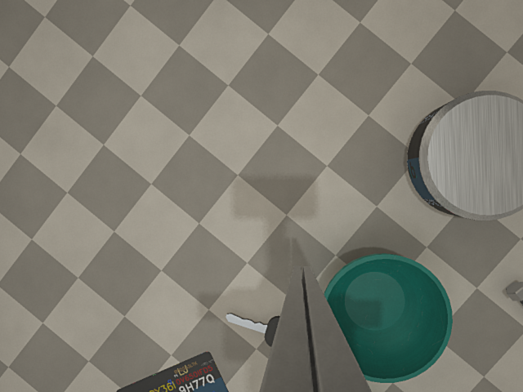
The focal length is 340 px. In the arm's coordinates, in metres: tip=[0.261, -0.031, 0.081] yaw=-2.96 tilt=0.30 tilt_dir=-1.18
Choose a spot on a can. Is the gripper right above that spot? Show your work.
Can: pixel (480, 156)
Where the gripper would land: (301, 236)
Error right in the picture ≈ 0.114 m
Error up in the picture ≈ 0.061 m
Picture right, in the arm's axes = (cos(yaw), sin(yaw)) = (cos(-2.96), sin(-2.96)) = (-0.984, -0.181)
Picture up, in the arm's axes = (-sin(yaw), cos(yaw)) = (0.181, -0.984)
Move = error right × picture right + error up × picture up = 0.114 × (-0.984, -0.181) + 0.061 × (0.181, -0.984) = (-0.101, -0.081) m
New position = tip + move = (0.261, -0.031) + (-0.101, -0.081) = (0.160, -0.112) m
Length of the move = √((-0.101)² + (-0.081)²) = 0.129 m
Lined up (within 0.02 m)? 0.129 ≥ 0.02, so no
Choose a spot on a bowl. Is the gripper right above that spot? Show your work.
Bowl: pixel (391, 315)
Where the gripper would land: (301, 236)
Error right in the picture ≈ 0.069 m
Error up in the picture ≈ -0.057 m
Picture right, in the arm's axes = (cos(yaw), sin(yaw)) = (cos(-2.96), sin(-2.96)) = (-0.984, -0.181)
Picture up, in the arm's axes = (-sin(yaw), cos(yaw)) = (0.181, -0.984)
Move = error right × picture right + error up × picture up = 0.069 × (-0.984, -0.181) + (-0.057) × (0.181, -0.984) = (-0.078, 0.044) m
New position = tip + move = (0.261, -0.031) + (-0.078, 0.044) = (0.183, 0.013) m
Length of the move = √((-0.078)² + 0.044²) = 0.090 m
Lined up (within 0.02 m)? 0.090 ≥ 0.02, so no
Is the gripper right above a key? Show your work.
Key: pixel (257, 326)
Where the gripper would land: (301, 236)
Error right in the picture ≈ -0.033 m
Error up in the picture ≈ -0.070 m
Picture right, in the arm's axes = (cos(yaw), sin(yaw)) = (cos(-2.96), sin(-2.96)) = (-0.984, -0.181)
Picture up, in the arm's axes = (-sin(yaw), cos(yaw)) = (0.181, -0.984)
Move = error right × picture right + error up × picture up = -0.033 × (-0.984, -0.181) + (-0.070) × (0.181, -0.984) = (0.020, 0.075) m
New position = tip + move = (0.261, -0.031) + (0.020, 0.075) = (0.281, 0.044) m
Length of the move = √(0.020² + 0.075²) = 0.078 m
Lined up (within 0.02 m)? 0.078 ≥ 0.02, so no
